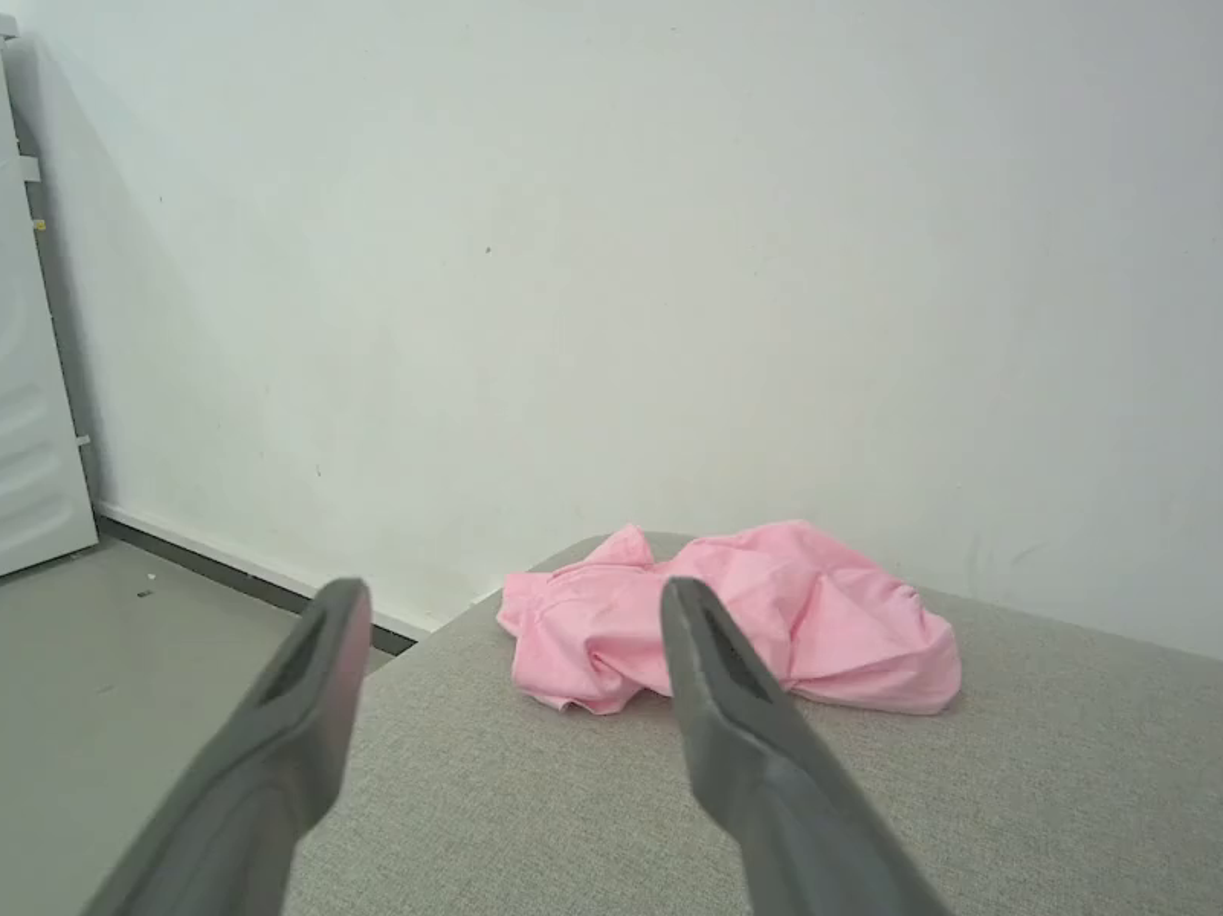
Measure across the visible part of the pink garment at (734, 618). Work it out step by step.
True span ≈ 24.4 cm
Endpoints: (500, 618), (939, 618)
Apparent span = 939 − 500 = 439 px
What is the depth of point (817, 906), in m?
0.061
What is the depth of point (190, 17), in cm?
96.2
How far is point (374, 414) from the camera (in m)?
1.006
